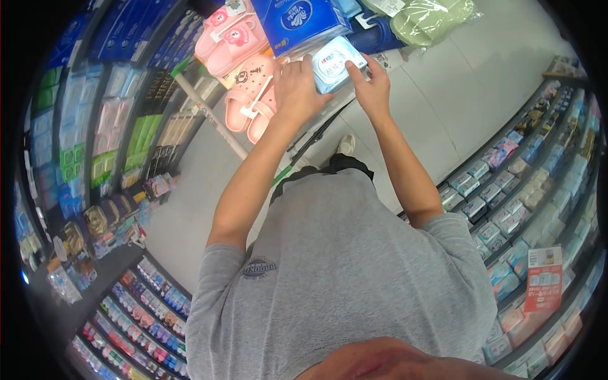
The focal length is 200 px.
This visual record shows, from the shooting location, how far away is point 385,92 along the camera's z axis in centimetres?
29.8

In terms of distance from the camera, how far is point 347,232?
26.7cm

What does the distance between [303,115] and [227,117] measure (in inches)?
9.40

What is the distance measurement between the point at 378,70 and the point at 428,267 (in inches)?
13.10

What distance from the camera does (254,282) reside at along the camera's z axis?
210mm

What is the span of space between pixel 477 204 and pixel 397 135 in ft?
3.391

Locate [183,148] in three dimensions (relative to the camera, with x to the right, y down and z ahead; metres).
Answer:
(-1.158, -0.452, 1.426)

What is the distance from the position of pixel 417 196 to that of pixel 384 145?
114 mm

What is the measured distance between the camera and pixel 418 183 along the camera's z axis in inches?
12.91

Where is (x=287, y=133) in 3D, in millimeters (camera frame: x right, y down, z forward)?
(-42, -108, 310)

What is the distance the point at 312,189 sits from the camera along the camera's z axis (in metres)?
0.409

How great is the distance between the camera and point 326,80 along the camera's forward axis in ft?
1.102

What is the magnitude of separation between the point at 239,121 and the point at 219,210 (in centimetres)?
24.4

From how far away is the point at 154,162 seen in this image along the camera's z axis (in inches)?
47.51

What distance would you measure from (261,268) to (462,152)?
5.185 feet

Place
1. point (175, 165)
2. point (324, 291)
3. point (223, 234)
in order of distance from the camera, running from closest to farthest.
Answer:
point (324, 291)
point (223, 234)
point (175, 165)

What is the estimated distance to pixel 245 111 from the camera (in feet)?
1.241

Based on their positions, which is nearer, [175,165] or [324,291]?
[324,291]

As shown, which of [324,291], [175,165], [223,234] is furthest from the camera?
[175,165]

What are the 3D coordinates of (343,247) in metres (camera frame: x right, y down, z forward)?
(0.038, 0.062, 0.243)

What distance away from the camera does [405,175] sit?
1.091ft
